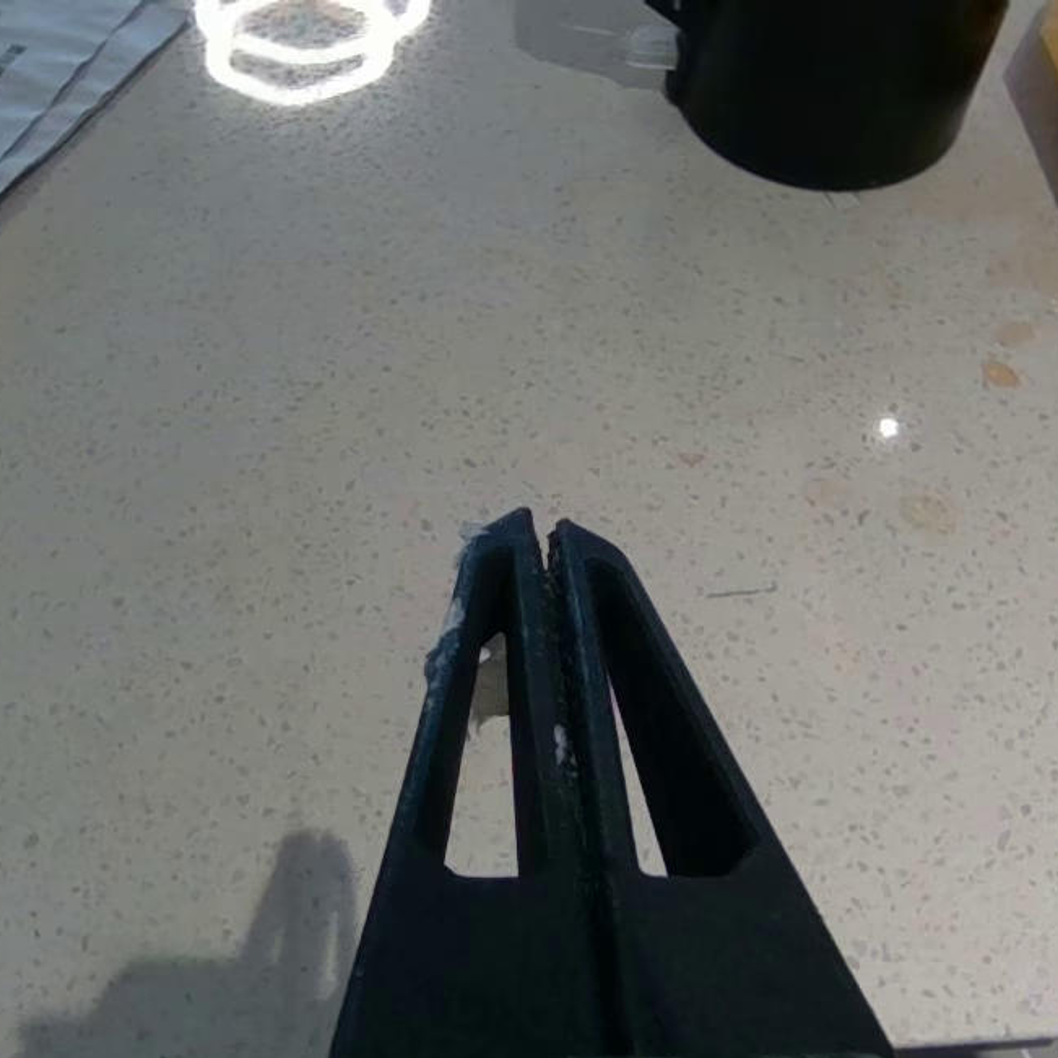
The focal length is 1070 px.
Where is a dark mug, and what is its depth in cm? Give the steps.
Pixel: (823, 86)
Edges: (668, 95), (971, 95)
Span in pixels = 971 - 668 = 303 px
Actual span ≈ 13.0 cm
Depth = focal length × actual span / span in pixels = 1070 × 13.0 / 303 = 45.9 cm
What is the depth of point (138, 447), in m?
0.407
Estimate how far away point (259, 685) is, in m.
0.359
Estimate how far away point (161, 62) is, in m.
0.521
